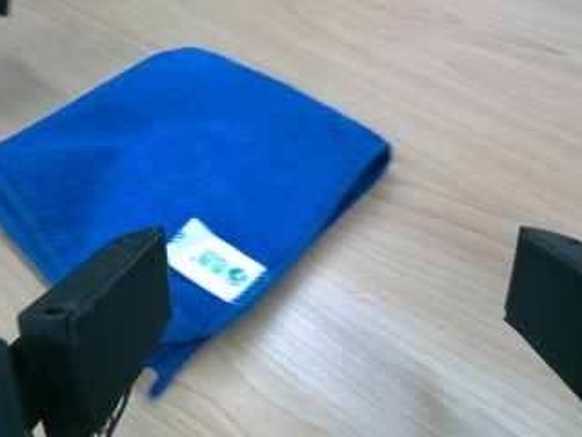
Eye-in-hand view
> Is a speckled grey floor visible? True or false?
false
